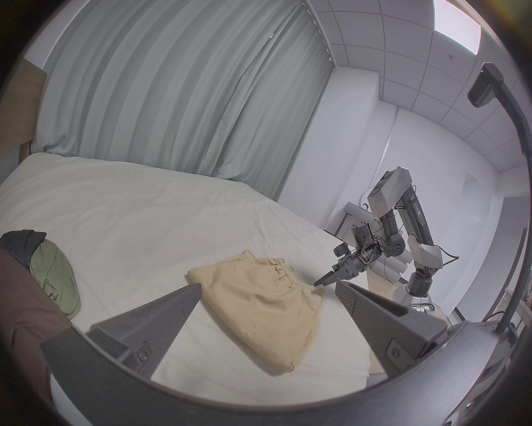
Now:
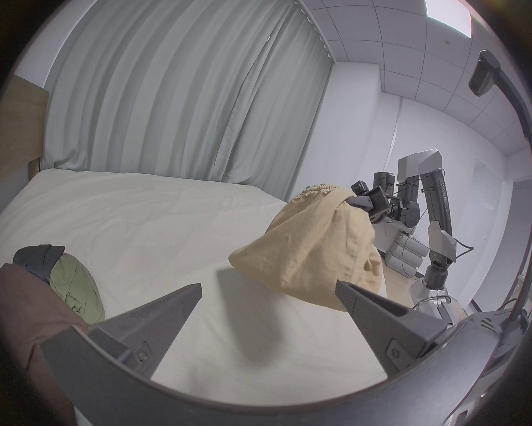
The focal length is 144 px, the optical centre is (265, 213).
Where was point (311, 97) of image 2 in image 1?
[308, 99]
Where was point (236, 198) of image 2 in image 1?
[224, 193]
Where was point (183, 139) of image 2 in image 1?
[175, 130]
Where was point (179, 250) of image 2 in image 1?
[159, 242]
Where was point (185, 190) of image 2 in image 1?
[172, 182]
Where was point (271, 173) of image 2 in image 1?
[262, 171]
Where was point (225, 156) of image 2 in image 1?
[216, 150]
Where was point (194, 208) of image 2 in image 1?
[179, 201]
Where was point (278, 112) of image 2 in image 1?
[273, 110]
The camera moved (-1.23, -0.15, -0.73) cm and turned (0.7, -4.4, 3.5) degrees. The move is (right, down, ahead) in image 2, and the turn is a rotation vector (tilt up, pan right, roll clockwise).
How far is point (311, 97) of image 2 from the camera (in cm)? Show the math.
In image 1: (308, 99)
Lens distortion: too large to triangulate
Depth by eye ≈ 166.2 cm
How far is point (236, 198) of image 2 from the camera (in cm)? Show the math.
In image 1: (224, 193)
Lens distortion: small
Without the rotation = (224, 193) rotated by (-0.7, 4.4, -3.5) degrees = (235, 197)
Parallax in x = 235 - 236 = -1 px, too small to triangulate
Depth by eye ≈ 98.0 cm
